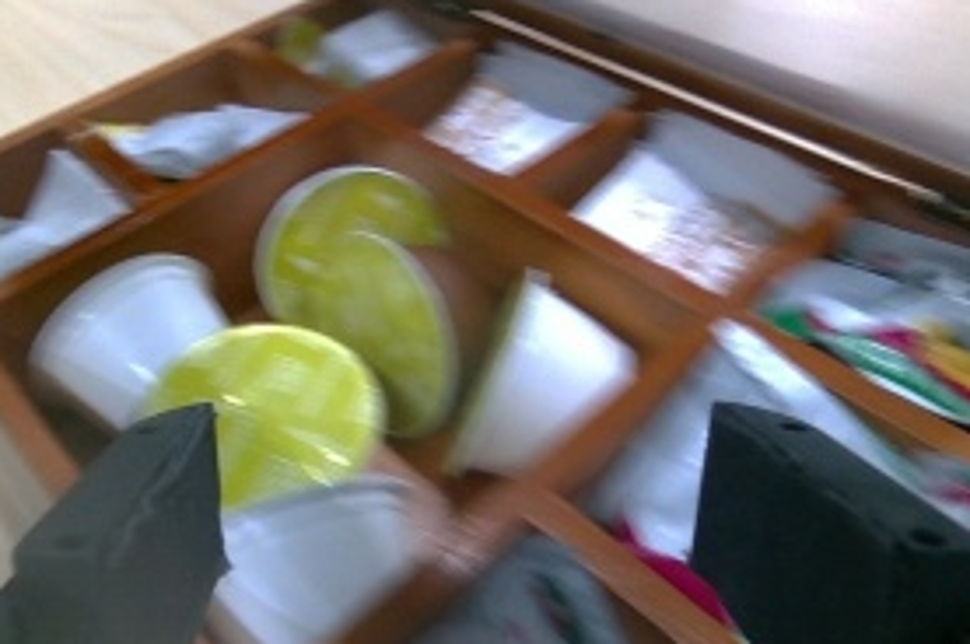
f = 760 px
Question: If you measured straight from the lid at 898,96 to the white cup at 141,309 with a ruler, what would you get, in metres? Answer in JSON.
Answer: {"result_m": 0.187}

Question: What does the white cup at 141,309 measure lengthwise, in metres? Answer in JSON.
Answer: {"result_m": 0.047}

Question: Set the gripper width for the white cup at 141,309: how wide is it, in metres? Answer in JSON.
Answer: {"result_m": 0.027}

